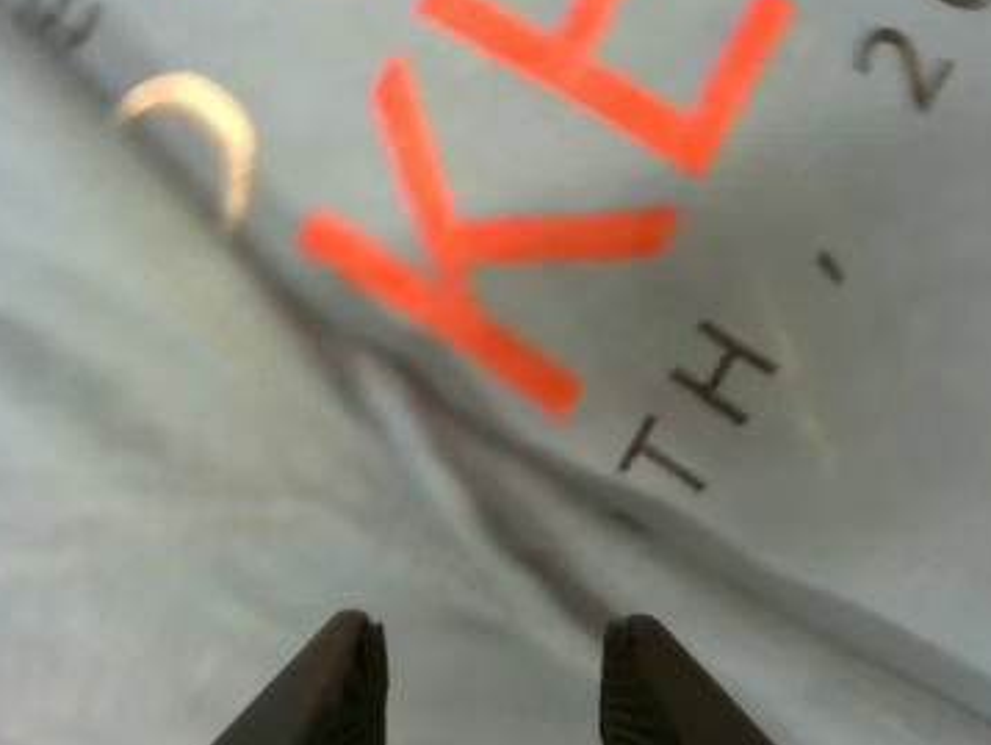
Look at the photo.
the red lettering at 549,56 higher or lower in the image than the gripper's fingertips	higher
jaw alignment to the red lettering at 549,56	right by 1.0 centimetres; up by 5.0 centimetres
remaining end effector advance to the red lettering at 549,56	8.6 centimetres
